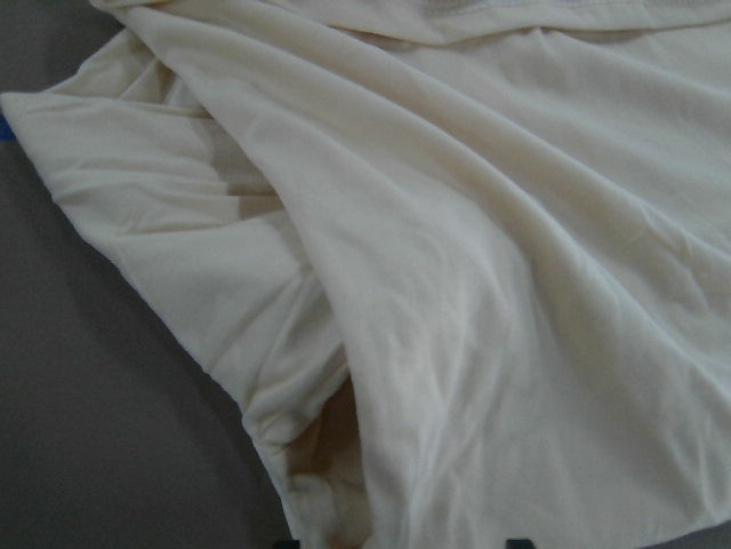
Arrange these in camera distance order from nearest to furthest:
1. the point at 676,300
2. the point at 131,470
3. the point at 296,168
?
the point at 131,470 < the point at 296,168 < the point at 676,300

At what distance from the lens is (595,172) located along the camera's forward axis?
23.3 cm

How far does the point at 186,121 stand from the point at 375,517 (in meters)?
0.151

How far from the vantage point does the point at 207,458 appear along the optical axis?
168 mm

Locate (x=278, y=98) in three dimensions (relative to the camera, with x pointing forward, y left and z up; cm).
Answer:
(20.1, 3.3, 6.7)

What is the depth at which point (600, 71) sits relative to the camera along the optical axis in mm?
253

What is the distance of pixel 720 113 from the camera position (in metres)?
0.261

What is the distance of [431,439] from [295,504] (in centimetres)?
4.6

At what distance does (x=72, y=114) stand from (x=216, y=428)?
120 millimetres

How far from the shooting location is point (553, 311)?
8.02 inches

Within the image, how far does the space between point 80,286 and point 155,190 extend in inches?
1.58

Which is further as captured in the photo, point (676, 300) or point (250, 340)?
point (676, 300)

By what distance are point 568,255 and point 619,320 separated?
1.21 inches

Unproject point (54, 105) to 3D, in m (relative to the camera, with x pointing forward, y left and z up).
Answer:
(0.186, 0.109, 0.060)

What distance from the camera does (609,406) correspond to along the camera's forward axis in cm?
19.8

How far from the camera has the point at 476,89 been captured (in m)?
0.234

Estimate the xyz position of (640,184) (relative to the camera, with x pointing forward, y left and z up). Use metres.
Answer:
(0.237, -0.122, 0.041)

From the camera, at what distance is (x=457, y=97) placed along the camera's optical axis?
228mm

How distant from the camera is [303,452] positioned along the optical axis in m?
0.168

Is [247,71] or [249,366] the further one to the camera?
[247,71]

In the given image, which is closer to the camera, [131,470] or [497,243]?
[131,470]

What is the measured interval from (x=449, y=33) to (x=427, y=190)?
3.47 inches

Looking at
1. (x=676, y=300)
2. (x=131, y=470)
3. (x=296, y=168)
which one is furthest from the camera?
(x=676, y=300)
